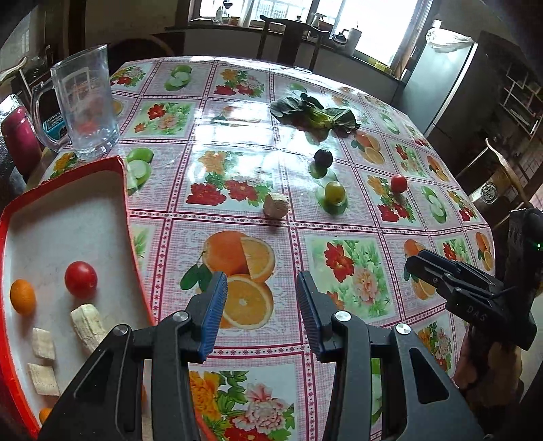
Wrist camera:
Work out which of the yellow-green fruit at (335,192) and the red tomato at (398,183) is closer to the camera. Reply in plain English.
Of the yellow-green fruit at (335,192) and the red tomato at (398,183), the camera is closer to the yellow-green fruit.
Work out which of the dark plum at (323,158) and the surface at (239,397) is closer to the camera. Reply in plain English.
Of the dark plum at (323,158) and the surface at (239,397), the one in front from the camera's view is the surface at (239,397).
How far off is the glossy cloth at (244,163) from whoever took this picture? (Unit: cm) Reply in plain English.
The image puts the glossy cloth at (244,163) at a depth of 25.4 cm.
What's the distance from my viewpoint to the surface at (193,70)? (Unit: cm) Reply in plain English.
Looking through the camera, the surface at (193,70) is about 32.7 cm away.
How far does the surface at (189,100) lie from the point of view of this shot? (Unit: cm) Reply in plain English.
The surface at (189,100) appears at a camera distance of 30.5 cm.
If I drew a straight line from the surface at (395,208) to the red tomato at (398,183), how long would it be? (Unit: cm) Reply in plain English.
Taking depth into account, the surface at (395,208) and the red tomato at (398,183) are 4.7 cm apart.
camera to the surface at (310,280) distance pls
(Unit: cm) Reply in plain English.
Seen from the camera, the surface at (310,280) lies at a depth of 10.4 cm.
